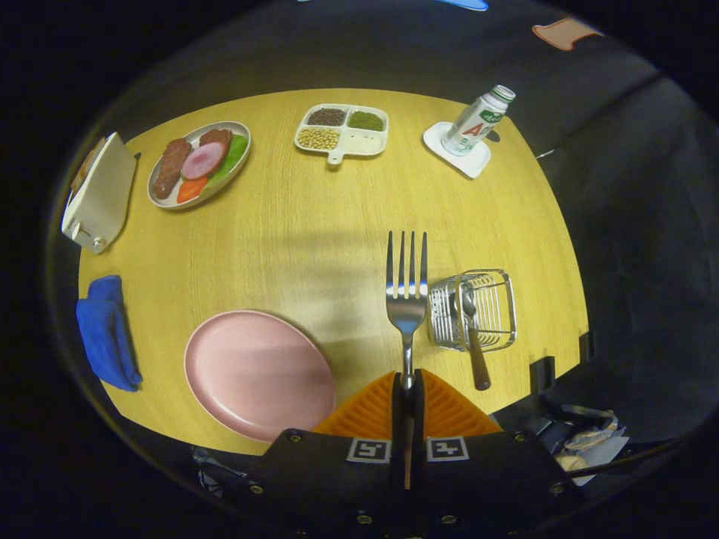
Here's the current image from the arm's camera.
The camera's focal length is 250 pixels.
### Distance of the spot at pixel x=443, y=306 from the lens?
a. 68 mm
b. 300 mm
c. 143 mm
d. 33 mm
b. 300 mm

### how far away is the spot at pixel x=513, y=338 from the camera in this shot
a. 148 mm
b. 229 mm
b. 229 mm

### the depth at the spot at pixel x=555, y=277?
a. 391 mm
b. 239 mm
c. 1048 mm
d. 640 mm
a. 391 mm

### Relative to the camera, is the spot at pixel x=243, y=403 nearer than the spot at pixel x=484, y=361?
a. Yes
b. No
b. No

### Depth of the spot at pixel x=358, y=378 from the viewer?
a. 150 mm
b. 107 mm
c. 210 mm
d. 295 mm
d. 295 mm

### Can you measure the spot at pixel x=513, y=338 to the spot at pixel x=243, y=403?
a. 1433 mm
b. 567 mm
c. 357 mm
d. 902 mm
c. 357 mm

